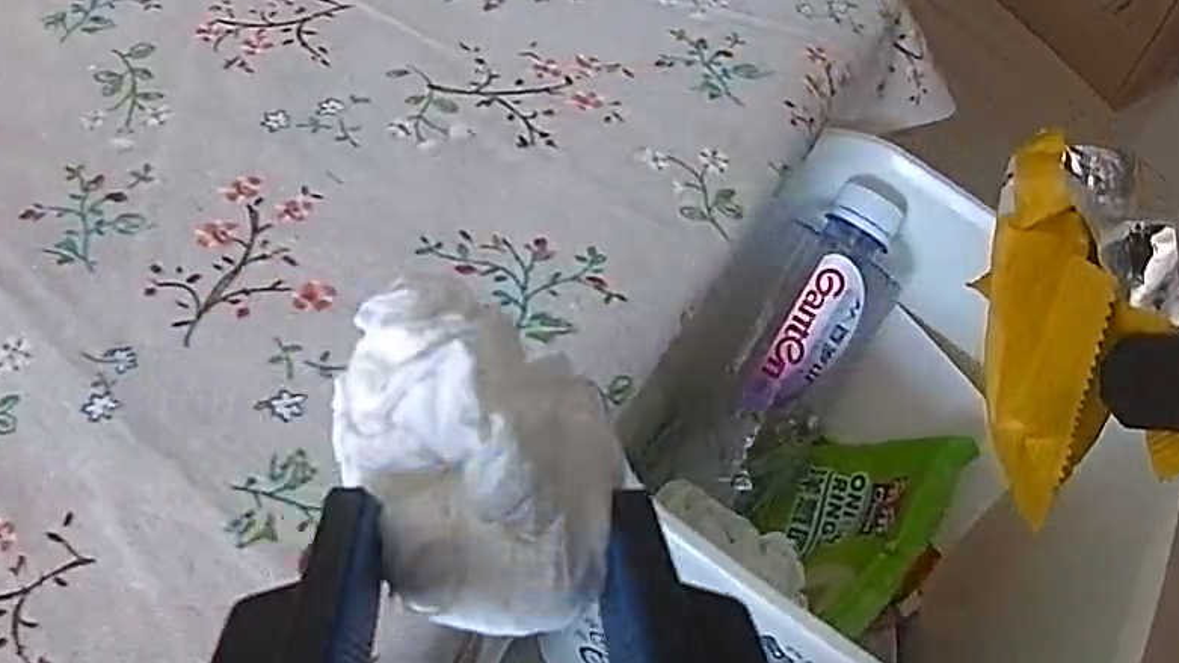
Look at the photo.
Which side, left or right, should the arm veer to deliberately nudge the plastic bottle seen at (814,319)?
right
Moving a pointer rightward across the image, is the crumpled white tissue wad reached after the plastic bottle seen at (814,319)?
no
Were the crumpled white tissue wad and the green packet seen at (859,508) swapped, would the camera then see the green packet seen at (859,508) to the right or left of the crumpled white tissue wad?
left
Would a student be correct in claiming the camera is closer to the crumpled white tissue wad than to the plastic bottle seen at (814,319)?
yes
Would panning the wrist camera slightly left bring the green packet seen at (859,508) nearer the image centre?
no
